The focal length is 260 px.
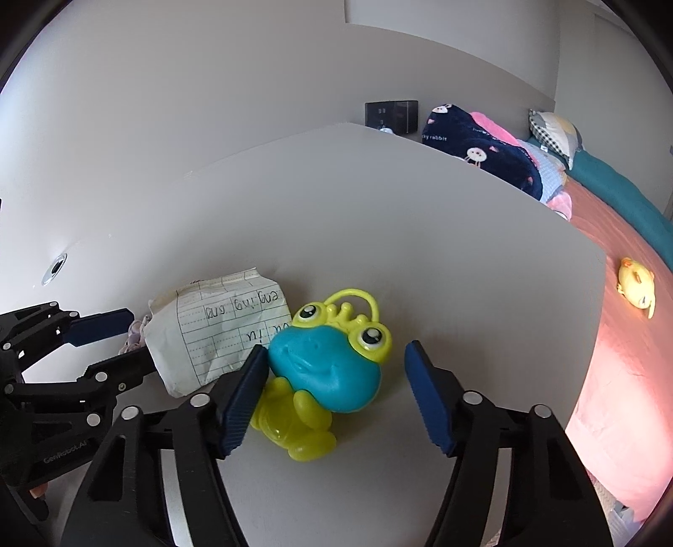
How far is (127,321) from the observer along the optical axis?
137 millimetres

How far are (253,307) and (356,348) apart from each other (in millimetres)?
57

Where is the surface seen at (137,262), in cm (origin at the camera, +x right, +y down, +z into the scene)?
(-19.0, -1.9, 19.2)

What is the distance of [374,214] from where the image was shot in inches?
8.49

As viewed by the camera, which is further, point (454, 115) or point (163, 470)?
point (454, 115)

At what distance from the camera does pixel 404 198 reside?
23.2 centimetres

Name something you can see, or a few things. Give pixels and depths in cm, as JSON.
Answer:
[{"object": "crumpled lined paper", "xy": [218, 333], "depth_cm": 11.7}, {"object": "blue-and-yellow frog toy", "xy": [327, 370], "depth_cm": 9.7}]

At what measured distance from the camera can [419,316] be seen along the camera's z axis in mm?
146

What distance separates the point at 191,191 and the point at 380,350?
302 millimetres

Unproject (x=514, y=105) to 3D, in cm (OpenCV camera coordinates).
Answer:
(88.6, -88.7, 82.2)

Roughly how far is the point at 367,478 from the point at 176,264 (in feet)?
0.674

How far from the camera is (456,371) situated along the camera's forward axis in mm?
122

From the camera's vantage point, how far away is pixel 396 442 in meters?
0.101

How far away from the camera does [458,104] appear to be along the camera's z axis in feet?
1.948

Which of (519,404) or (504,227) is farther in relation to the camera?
(504,227)

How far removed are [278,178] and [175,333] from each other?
8.71 inches

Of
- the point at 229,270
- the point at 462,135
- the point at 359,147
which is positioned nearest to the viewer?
the point at 229,270

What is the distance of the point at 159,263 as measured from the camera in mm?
189
